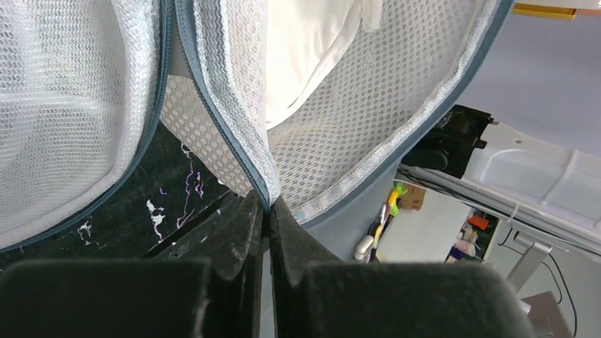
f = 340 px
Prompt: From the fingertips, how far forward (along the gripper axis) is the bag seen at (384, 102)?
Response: The bag seen at (384, 102): 0.066 m.

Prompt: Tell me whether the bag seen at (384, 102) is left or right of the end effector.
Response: From what I can see, right.

